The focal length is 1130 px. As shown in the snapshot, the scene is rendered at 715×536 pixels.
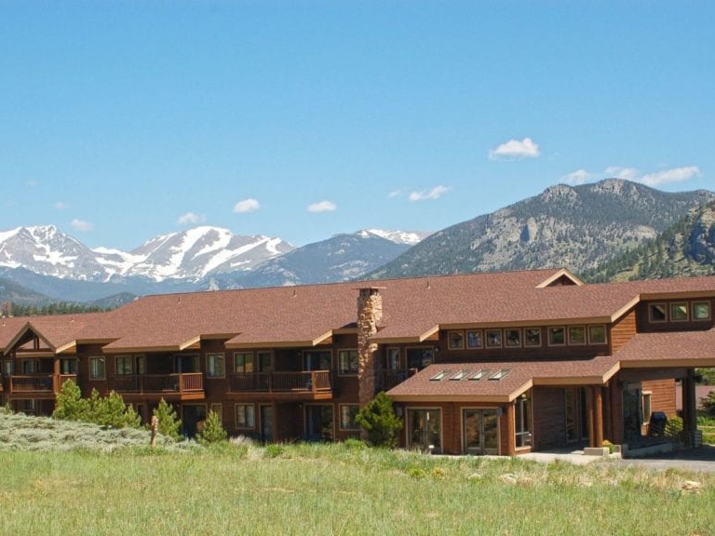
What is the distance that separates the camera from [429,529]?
19.2 m

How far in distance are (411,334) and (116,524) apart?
22702mm

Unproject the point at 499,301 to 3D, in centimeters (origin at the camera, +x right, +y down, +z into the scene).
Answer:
(543, 130, 4300)

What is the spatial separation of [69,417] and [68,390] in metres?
1.49

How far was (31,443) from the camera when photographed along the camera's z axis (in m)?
37.8

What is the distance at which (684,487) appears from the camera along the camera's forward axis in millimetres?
25960

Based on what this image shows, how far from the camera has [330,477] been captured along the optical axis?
26993 millimetres

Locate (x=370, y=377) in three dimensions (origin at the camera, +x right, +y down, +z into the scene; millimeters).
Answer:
(516, 4169, 42969)

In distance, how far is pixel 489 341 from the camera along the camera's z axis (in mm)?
41704

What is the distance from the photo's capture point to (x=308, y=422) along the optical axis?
46814 mm

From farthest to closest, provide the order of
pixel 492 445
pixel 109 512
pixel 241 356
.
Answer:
pixel 241 356
pixel 492 445
pixel 109 512

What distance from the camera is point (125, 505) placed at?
2201 centimetres

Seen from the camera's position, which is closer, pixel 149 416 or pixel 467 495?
pixel 467 495

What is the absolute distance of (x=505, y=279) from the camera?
4680cm

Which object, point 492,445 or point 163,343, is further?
point 163,343

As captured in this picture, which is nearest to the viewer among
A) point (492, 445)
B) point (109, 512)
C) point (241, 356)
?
point (109, 512)

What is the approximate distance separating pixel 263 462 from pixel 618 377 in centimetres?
1345

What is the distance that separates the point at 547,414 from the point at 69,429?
57.4ft

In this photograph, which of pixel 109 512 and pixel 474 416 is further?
pixel 474 416

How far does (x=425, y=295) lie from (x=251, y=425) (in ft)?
30.1

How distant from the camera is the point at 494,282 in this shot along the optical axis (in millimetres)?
46841

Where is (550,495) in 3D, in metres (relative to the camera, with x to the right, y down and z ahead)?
(4.14, 4.88, 24.09)

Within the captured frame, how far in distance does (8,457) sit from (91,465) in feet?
11.8
